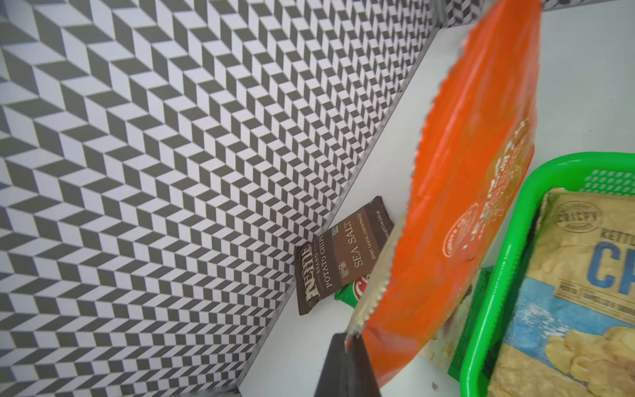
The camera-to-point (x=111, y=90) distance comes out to 281 mm.
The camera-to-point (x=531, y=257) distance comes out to 317 mm.
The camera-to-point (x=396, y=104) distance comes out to 651 mm.
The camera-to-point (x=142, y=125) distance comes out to 311 mm.
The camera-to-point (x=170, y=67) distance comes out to 310 mm.
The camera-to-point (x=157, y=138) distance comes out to 326 mm.
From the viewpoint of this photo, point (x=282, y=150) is 471 mm away.
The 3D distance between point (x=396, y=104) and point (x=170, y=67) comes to 542 mm.
